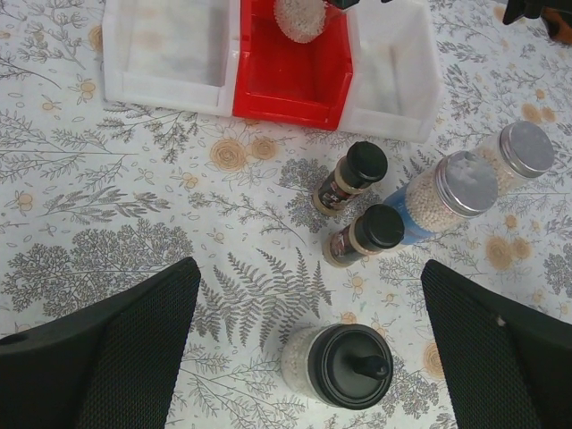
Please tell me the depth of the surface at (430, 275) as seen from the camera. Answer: 137 millimetres, roughly.
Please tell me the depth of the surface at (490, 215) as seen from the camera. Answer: 503 millimetres, roughly.
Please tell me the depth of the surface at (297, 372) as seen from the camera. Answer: 324 millimetres, roughly.
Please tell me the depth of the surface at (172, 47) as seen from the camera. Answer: 452 millimetres, roughly.
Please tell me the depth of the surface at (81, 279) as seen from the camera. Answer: 354 millimetres, roughly.
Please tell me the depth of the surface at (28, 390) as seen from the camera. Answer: 64 millimetres, roughly.
